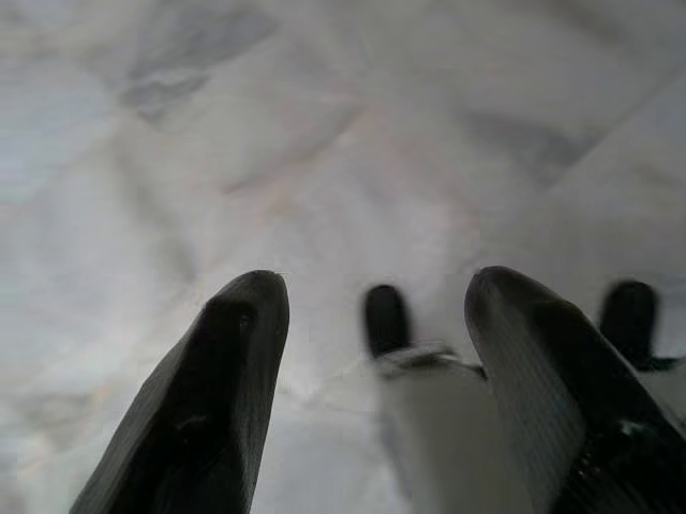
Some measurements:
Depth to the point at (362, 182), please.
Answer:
66.2 cm
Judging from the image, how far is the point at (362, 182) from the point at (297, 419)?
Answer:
37.3 cm
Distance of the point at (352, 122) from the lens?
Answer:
69.4 cm
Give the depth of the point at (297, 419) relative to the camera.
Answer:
65.8 cm
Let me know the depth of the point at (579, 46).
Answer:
80.6 cm
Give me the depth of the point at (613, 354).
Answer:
6.9 cm
